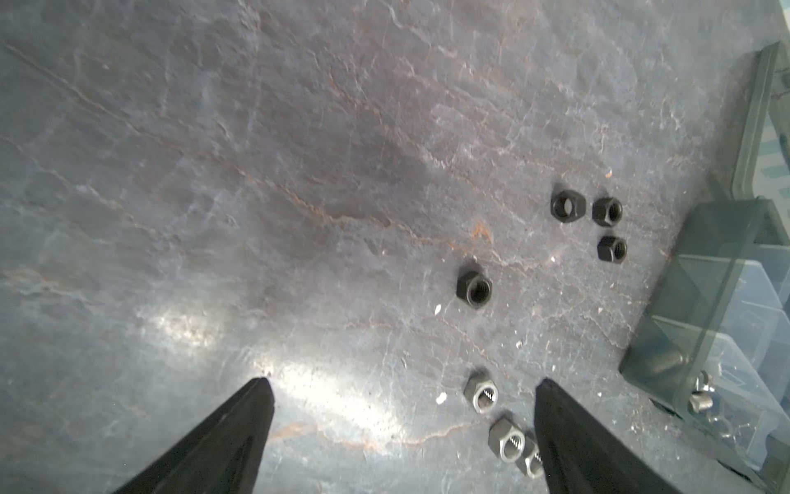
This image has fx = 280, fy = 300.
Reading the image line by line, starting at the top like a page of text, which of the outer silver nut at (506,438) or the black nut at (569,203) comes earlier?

the black nut

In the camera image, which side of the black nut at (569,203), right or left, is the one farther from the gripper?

right

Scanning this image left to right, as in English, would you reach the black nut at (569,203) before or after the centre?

after

